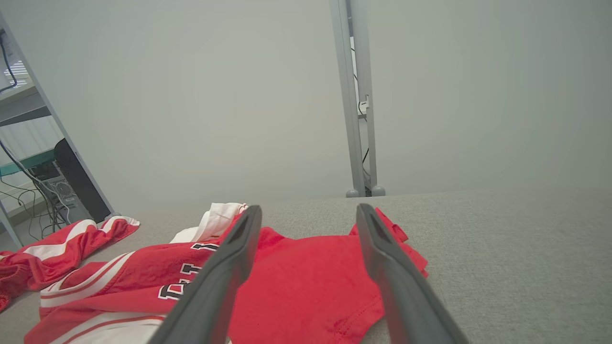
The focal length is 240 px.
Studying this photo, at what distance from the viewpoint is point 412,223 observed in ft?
1.02

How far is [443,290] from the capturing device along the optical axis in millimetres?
209

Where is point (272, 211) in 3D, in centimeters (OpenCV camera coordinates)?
(-6.0, 3.8, 42.6)

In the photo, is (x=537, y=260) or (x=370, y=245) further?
(x=537, y=260)

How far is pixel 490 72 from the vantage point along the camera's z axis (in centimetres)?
50.8

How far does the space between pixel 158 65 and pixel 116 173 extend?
1.465 feet

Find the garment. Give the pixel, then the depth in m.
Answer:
(296, 282), 0.223 m

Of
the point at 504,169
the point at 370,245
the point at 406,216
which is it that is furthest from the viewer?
the point at 504,169

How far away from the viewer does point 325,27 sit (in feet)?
1.76

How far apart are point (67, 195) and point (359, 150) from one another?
63.53 inches

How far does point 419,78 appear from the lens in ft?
1.79

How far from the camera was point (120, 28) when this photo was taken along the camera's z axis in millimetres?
613

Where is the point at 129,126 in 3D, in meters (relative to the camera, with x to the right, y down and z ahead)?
(-0.565, -0.204, 0.744)

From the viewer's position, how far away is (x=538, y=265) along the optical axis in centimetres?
21.3

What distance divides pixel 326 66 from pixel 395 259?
59.6cm

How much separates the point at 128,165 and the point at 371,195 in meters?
0.83

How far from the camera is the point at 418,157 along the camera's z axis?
63.2 cm

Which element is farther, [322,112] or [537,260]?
[322,112]
